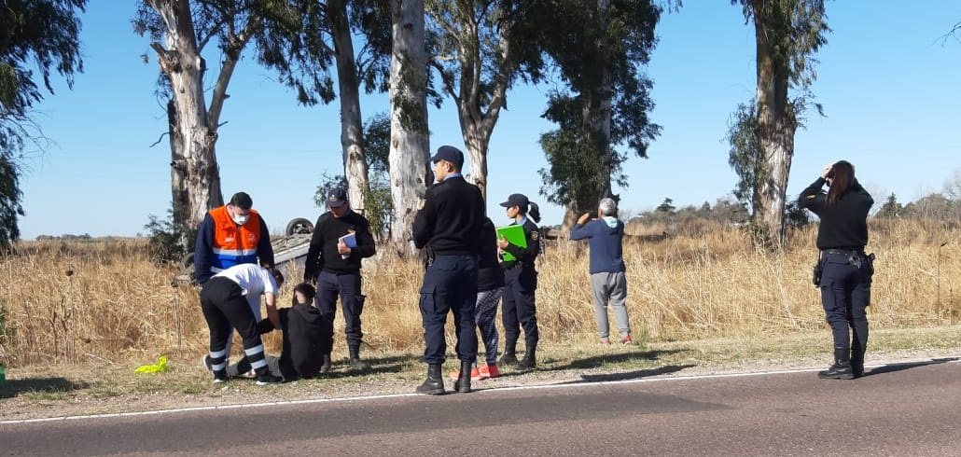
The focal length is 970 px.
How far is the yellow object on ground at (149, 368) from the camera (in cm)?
1028.1
